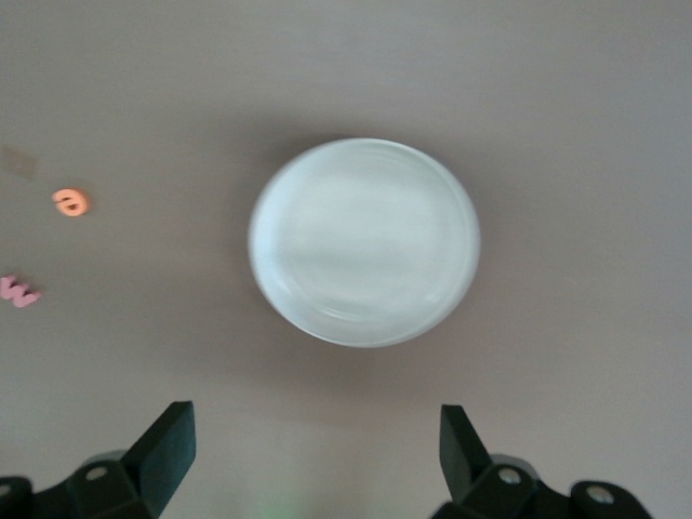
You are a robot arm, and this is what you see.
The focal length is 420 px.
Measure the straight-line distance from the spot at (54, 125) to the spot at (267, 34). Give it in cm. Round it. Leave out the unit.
20
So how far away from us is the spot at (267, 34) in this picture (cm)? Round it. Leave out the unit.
33
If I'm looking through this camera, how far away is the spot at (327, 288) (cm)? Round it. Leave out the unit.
40
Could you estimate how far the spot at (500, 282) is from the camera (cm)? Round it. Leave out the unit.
41
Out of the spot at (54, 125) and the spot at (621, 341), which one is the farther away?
spot at (621, 341)
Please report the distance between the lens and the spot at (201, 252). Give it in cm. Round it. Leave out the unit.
40
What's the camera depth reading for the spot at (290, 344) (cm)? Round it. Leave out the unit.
44
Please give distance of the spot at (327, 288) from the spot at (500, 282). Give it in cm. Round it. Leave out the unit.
17
